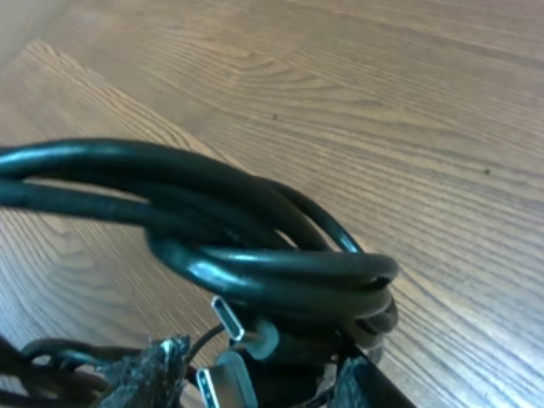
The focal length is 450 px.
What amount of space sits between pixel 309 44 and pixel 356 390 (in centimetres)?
46.2

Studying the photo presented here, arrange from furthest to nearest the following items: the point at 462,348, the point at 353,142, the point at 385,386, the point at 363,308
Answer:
the point at 353,142
the point at 462,348
the point at 363,308
the point at 385,386

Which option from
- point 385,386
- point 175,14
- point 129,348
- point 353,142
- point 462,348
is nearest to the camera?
point 385,386

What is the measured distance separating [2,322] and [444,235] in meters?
0.418

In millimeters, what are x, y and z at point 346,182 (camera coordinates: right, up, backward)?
(62, 19, -375)

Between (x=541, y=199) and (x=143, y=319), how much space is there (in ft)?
1.045

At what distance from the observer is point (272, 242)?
0.097m

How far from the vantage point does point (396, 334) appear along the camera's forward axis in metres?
0.298

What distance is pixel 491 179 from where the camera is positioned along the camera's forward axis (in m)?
0.331

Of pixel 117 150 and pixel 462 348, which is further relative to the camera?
pixel 462 348

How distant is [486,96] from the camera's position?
37.0 centimetres

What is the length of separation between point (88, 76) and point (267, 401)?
2.060 ft

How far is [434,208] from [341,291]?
260 mm

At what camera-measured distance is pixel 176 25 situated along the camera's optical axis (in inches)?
24.20

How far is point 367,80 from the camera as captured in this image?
0.428 m

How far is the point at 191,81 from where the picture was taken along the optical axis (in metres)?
0.530

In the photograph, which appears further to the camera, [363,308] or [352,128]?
[352,128]

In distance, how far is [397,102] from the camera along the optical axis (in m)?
0.401

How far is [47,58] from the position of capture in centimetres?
70.7

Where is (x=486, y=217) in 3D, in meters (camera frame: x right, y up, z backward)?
(0.152, -0.010, -0.317)

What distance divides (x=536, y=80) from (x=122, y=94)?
1.507 ft

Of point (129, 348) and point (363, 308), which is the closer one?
point (363, 308)

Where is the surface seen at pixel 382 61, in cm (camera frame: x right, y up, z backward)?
(10.7, 13.9, -43.4)
